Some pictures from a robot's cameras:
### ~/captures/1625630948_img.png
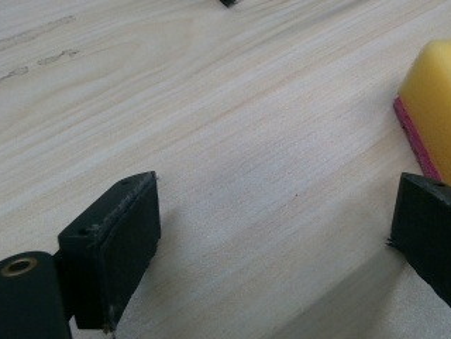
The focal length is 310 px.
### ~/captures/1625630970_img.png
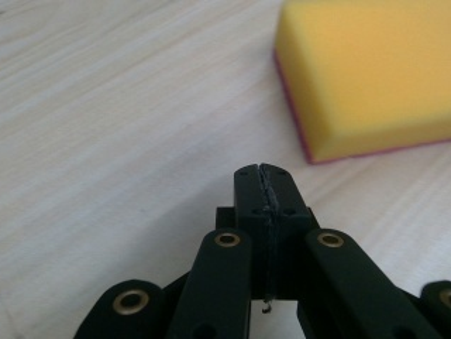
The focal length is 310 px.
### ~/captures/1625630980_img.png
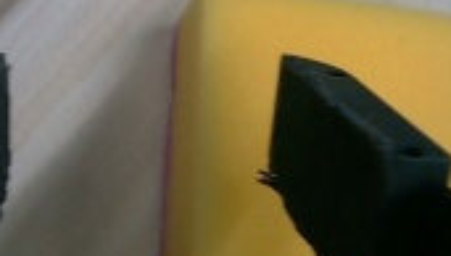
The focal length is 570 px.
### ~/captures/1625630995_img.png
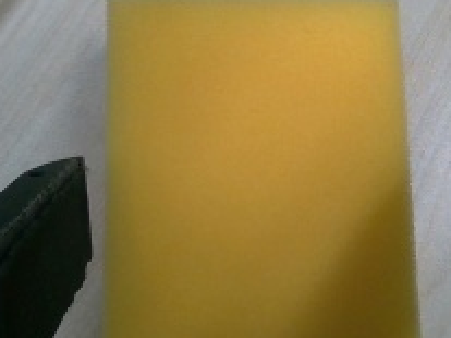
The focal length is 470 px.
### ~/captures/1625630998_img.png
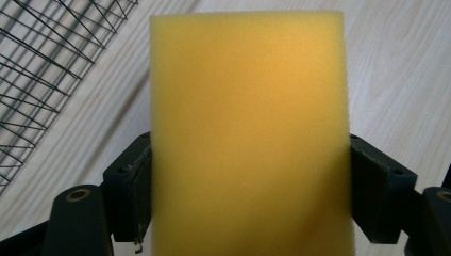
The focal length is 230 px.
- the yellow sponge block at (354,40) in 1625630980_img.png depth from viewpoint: 14.0 centimetres
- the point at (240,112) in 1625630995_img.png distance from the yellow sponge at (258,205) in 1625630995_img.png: 2.1 centimetres
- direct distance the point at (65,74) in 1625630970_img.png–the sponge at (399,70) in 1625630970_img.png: 15.6 centimetres
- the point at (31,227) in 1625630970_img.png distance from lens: 12.7 centimetres
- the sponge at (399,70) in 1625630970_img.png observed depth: 12.6 centimetres
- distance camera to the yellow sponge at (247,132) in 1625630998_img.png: 7.4 centimetres
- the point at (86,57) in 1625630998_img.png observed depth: 15.9 centimetres
